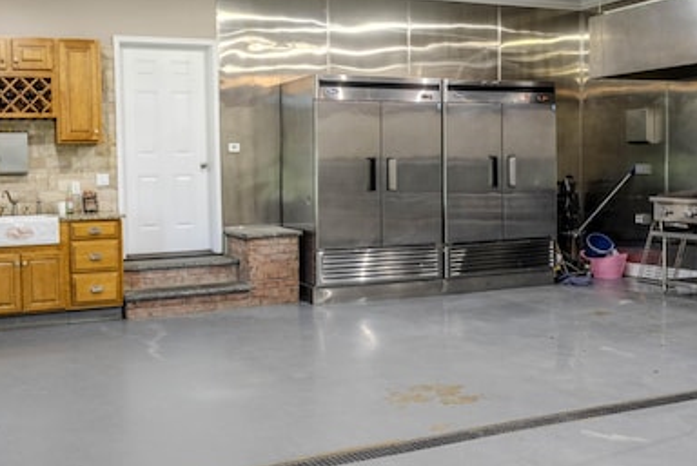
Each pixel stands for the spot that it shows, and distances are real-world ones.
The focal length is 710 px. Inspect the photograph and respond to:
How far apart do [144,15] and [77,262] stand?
254cm

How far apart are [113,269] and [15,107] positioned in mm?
1683

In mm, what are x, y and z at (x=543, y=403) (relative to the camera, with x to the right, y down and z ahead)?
(1053, 928, 4102)

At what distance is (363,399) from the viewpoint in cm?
412

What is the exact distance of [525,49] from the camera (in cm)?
889

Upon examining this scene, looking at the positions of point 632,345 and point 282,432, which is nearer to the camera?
point 282,432

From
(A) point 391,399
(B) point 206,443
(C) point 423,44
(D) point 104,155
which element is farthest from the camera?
(C) point 423,44

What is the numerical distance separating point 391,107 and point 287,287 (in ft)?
6.80

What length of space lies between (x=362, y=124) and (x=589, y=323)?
8.92 ft

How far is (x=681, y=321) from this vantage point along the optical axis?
6247 millimetres

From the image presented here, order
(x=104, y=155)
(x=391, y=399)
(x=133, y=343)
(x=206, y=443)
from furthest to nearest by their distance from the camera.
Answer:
1. (x=104, y=155)
2. (x=133, y=343)
3. (x=391, y=399)
4. (x=206, y=443)

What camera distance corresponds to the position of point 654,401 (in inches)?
164

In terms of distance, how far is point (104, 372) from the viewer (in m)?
4.60

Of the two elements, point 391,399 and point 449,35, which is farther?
point 449,35

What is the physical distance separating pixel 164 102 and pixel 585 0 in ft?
17.7

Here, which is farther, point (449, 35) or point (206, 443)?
point (449, 35)

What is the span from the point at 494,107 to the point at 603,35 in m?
1.27

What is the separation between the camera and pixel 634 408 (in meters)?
4.04

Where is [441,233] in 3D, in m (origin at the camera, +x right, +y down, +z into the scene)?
(0.95, -0.01, 7.54)

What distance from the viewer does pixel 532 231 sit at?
8075 millimetres

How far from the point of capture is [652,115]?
849 cm

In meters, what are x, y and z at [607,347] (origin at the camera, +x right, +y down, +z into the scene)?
(1.82, 0.81, 5.37)

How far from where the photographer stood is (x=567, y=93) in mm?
9206
